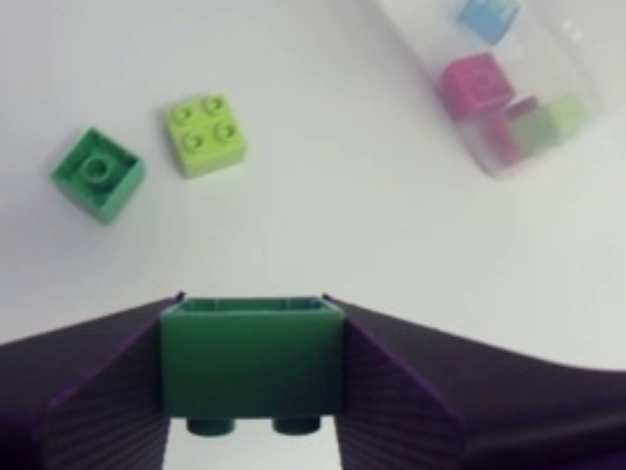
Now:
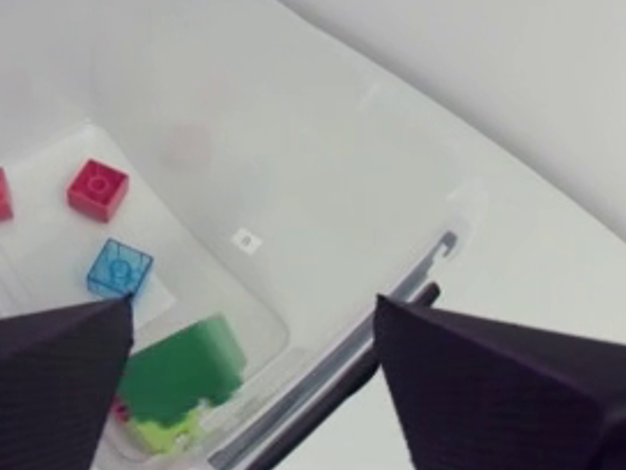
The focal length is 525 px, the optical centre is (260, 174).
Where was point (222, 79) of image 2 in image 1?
out of view
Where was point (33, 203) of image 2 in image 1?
out of view
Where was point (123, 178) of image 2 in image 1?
out of view
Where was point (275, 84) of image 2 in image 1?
out of view
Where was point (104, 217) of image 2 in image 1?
out of view
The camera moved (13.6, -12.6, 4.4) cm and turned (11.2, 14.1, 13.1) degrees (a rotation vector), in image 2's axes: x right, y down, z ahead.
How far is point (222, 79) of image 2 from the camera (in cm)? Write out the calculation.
Match in image 1: out of view, so can't triangulate
Depth ≈ 28.2 cm
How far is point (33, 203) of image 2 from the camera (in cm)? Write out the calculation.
Match in image 1: out of view, so can't triangulate
Depth ≈ 34.6 cm
